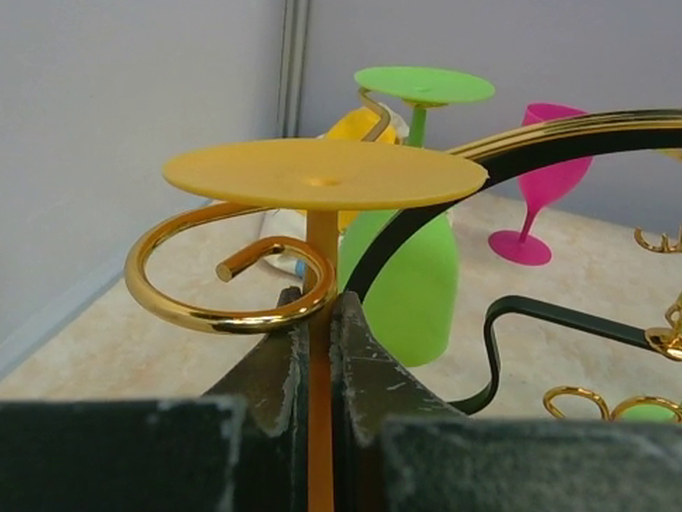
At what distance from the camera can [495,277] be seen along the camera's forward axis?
0.605 m

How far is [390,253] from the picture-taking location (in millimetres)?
229

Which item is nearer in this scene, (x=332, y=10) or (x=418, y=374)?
(x=418, y=374)

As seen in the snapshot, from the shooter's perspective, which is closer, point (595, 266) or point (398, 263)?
point (398, 263)

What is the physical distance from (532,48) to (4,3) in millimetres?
623

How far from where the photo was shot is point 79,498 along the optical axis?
0.031 meters

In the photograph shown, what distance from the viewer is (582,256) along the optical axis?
2.194ft

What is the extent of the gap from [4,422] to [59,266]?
498mm

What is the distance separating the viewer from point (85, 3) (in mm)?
418

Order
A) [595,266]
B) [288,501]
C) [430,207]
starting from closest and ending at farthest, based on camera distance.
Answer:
[288,501] < [430,207] < [595,266]

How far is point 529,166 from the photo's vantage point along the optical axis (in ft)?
0.638

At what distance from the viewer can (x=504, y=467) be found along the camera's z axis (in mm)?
33

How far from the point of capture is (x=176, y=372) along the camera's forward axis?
1.422 feet

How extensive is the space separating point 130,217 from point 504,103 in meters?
0.529

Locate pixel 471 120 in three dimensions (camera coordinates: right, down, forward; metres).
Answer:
(0.190, -0.198, 0.800)

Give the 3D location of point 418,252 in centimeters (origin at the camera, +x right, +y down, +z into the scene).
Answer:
(4.4, -0.2, 31.4)

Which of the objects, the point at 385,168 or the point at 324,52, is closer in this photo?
the point at 385,168

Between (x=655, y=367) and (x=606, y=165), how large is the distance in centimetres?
35.7

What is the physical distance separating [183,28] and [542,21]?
1.509 ft

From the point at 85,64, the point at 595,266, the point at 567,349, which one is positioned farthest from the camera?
the point at 595,266

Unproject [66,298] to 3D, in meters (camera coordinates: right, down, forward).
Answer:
(-0.246, 0.039, 0.484)

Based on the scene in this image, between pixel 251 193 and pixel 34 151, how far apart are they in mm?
384

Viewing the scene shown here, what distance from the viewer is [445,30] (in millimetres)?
750
